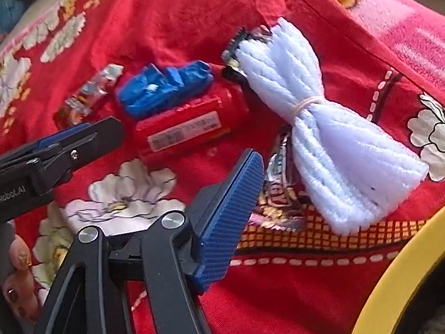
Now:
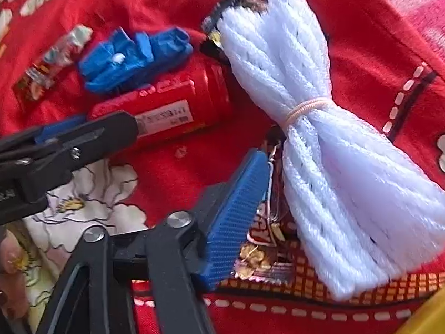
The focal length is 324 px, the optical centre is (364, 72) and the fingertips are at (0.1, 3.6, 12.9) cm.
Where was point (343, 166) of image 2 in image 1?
[335, 139]
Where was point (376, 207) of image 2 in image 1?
[362, 166]
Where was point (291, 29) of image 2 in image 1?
[291, 51]
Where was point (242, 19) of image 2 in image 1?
[254, 47]
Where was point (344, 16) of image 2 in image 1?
[330, 41]
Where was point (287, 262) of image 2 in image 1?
[300, 216]
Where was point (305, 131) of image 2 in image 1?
[307, 118]
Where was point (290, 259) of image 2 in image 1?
[302, 215]
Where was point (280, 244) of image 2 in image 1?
[294, 202]
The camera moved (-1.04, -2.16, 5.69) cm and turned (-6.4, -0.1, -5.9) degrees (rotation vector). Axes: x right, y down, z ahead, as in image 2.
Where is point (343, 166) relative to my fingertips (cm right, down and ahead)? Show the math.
Same point in image 1: (335, 139)
Lens distortion: small
With the camera's turn undone = (335, 139) rotated by (6.4, 0.1, 5.9) degrees = (331, 99)
Disparity in y = 99 - 166 = -67 px
Pixels from centre = 99 - 72 = 27 px
Depth = (focal length * move down - pixels from centre * move ahead) / disparity = (324 * (-2.16) - 27 * 5.69) / (-67) = (-699.84 - 153.63) / (-67) = -853.47 / (-67) = 12.7 cm
Right of the camera = (x - centre x) * depth / focal length = (343 - 364) * 12.7 / 324 = -0.8 cm
Down from the camera = (y - centre y) * depth / focal length = (166 - 72) * 12.7 / 324 = 3.7 cm
Offset = (right, down, depth) - fingertips = (-0.8, 3.7, 12.7) - (0.1, 3.6, 12.9) = (-0.9, 0.1, -0.2) cm
If I closed now, would that point be between the fingertips? yes
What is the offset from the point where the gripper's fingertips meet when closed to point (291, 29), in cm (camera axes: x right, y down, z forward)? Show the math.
Same point in image 1: (291, 51)
Lens distortion: small
With the camera's turn undone = (291, 51) rotated by (6.4, 0.1, 5.9) degrees = (295, 7)
Disparity in y = 7 - 29 = -22 px
Pixels from centre = 7 - 72 = -65 px
Depth = (focal length * move down - pixels from centre * move ahead) / disparity = (324 * (-2.16) - (-65) * 5.69) / (-22) = (-699.84 - (-369.85)) / (-22) = -329.99 / (-22) = 15.0 cm
Right of the camera = (x - centre x) * depth / focal length = (291 - 364) * 15.0 / 324 = -3.4 cm
Down from the camera = (y - centre y) * depth / focal length = (29 - 72) * 15.0 / 324 = -2.0 cm
Offset = (right, down, depth) - fingertips = (-3.4, -2.0, 15.0) - (0.1, 3.6, 12.9) = (-3.5, -5.6, 2.1) cm
If I closed now, would that point be between the fingertips? no
